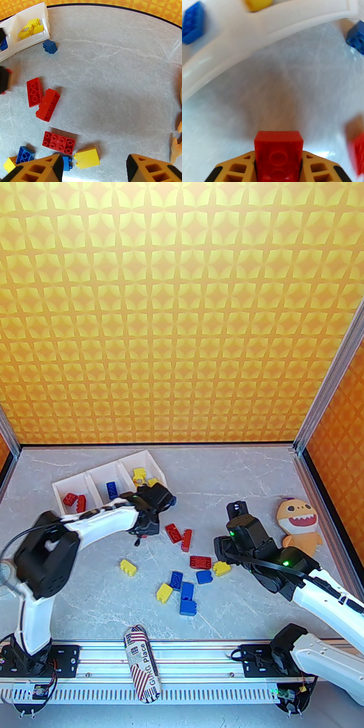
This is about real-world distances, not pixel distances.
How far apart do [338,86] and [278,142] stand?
87mm

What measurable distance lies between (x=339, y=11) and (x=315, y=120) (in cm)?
11.4

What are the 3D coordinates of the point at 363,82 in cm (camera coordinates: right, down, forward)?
(10.6, -1.1, 10.8)

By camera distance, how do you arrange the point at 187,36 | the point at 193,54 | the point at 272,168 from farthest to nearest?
1. the point at 193,54
2. the point at 187,36
3. the point at 272,168

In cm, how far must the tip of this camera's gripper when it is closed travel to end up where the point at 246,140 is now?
4.0

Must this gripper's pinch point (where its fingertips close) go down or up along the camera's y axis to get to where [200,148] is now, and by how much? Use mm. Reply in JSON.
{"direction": "down", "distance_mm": 31}

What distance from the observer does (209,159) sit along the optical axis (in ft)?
0.417

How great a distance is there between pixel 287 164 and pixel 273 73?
8.3 cm

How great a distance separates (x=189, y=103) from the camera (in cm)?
12.8

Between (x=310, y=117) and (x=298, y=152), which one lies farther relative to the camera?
(x=310, y=117)

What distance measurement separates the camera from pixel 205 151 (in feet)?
0.417

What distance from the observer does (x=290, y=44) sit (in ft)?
0.380

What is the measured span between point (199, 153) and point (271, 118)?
0.408 feet

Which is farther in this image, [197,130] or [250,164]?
[197,130]

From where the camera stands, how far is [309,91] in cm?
11.4

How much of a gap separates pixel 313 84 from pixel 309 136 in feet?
0.175

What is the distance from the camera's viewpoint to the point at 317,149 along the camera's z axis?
11.4cm

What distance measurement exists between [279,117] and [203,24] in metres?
0.152

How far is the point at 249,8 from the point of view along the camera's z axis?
0.355ft

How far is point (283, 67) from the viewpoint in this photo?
0.383 ft

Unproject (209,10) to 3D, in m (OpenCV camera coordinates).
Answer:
(-0.095, -0.122, 0.124)

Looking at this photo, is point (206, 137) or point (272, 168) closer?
point (272, 168)

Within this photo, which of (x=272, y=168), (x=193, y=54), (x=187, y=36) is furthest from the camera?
(x=193, y=54)

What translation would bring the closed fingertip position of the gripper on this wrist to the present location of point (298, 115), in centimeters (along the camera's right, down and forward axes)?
(2.9, -2.4, 2.5)

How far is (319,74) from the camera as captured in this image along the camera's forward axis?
0.372 ft

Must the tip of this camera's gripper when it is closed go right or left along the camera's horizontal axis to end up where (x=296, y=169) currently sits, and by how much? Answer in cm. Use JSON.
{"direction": "right", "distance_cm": 1.9}

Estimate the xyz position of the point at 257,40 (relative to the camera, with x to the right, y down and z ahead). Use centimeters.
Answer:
(-1.2, -3.9, 8.6)
